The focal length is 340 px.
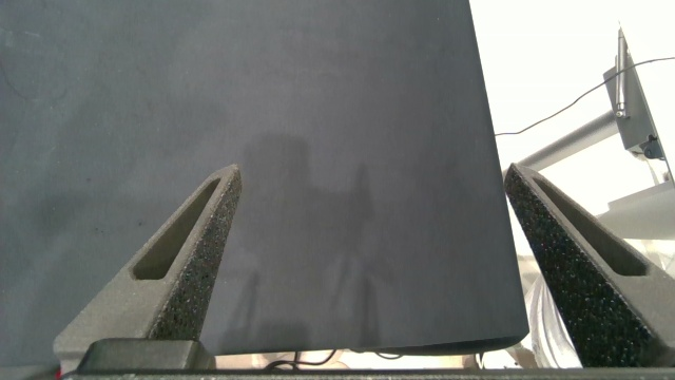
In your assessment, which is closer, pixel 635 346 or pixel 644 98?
pixel 635 346

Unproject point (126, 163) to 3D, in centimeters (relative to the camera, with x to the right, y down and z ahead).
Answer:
(-19.1, -2.4, 30.1)

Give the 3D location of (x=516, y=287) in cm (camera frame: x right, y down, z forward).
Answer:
(17.8, 9.9, 34.9)

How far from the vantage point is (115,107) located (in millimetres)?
314

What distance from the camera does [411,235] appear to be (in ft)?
1.119

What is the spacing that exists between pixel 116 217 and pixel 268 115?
163 mm

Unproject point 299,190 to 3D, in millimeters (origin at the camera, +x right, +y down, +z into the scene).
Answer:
(-41, 0, 329)

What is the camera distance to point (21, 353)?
0.245m

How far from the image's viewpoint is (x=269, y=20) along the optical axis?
38.1 centimetres

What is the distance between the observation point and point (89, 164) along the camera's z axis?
0.294 m

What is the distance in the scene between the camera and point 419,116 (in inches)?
15.22

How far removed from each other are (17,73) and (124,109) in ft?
0.303

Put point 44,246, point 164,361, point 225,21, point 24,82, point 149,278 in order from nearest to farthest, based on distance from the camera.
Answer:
point 164,361, point 149,278, point 44,246, point 24,82, point 225,21

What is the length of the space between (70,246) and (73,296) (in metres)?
0.039

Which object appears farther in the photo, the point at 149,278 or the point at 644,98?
the point at 644,98

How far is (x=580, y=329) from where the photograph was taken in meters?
0.084

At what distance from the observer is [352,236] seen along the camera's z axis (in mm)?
327

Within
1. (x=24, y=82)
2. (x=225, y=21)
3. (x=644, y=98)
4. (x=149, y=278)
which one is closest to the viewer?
(x=149, y=278)

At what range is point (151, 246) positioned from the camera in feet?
0.278

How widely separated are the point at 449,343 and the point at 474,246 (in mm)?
98

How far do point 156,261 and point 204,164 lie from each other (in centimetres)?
25.1

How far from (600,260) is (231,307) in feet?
0.879

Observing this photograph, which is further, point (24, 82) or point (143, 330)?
point (24, 82)
